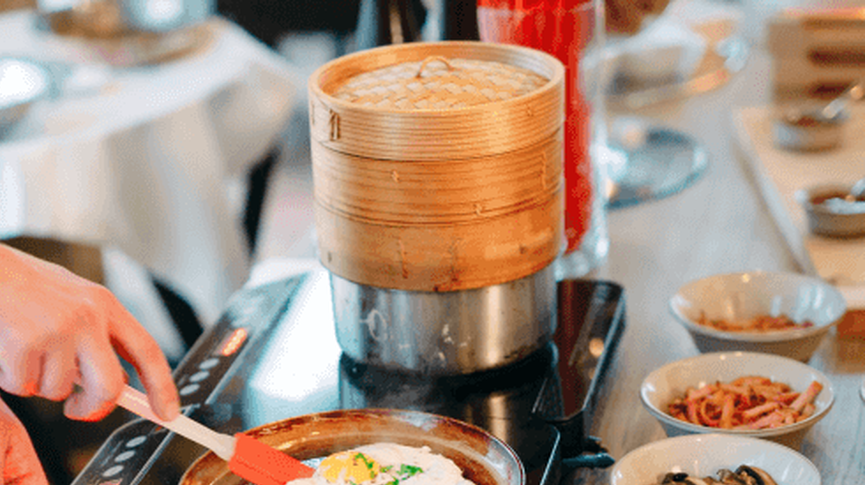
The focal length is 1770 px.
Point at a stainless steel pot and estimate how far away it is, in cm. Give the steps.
Location: (445, 325)
Opposite edges: (336, 328), (556, 320)
Apparent size = √((556 - 336)² + (328 - 320)²) = 220 px
Physical size ≈ 16.1 cm
Distance = focal length · physical size / apparent size = 1770 · 16.1 / 220 = 129.5 cm
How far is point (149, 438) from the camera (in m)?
1.252
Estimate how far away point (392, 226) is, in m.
1.247
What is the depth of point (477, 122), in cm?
120.1
